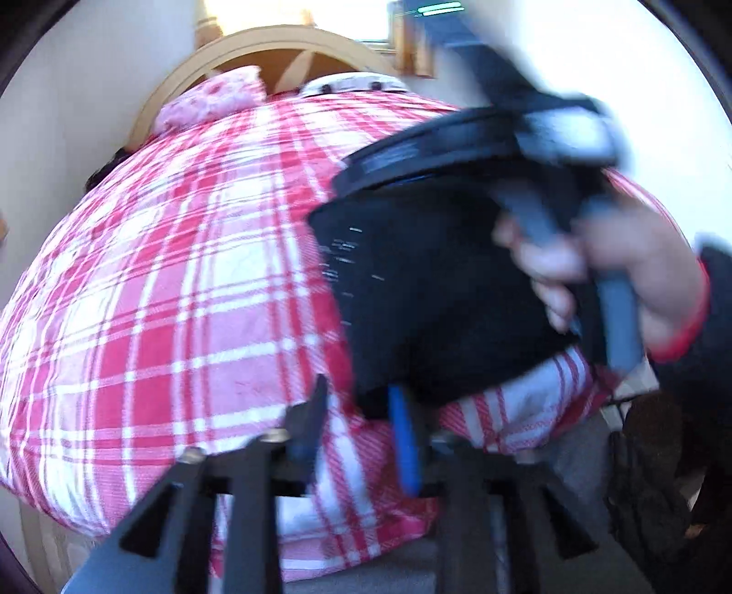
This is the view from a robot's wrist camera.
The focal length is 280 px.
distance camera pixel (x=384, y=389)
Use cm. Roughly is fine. about 12 cm
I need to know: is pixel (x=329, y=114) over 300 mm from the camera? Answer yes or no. yes
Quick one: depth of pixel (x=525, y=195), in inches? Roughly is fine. about 4 in
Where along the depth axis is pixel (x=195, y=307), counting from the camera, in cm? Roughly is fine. about 18 cm
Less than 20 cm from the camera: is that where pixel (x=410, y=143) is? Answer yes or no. yes
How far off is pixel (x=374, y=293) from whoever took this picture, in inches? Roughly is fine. about 6 in
